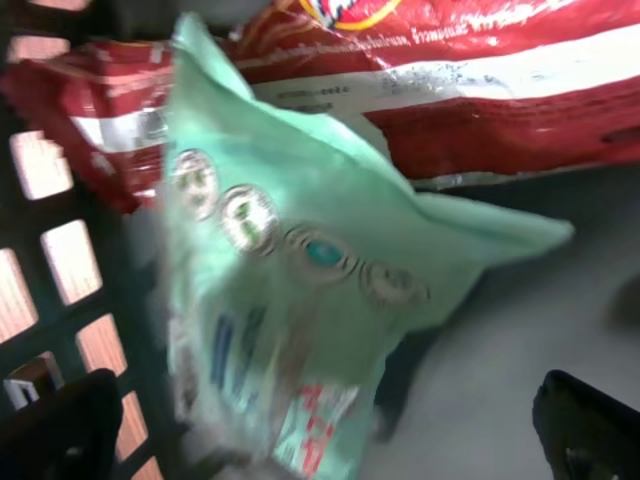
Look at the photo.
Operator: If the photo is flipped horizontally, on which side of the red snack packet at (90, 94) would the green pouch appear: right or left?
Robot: left
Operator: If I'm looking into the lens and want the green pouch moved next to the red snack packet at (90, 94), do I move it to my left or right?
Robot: right
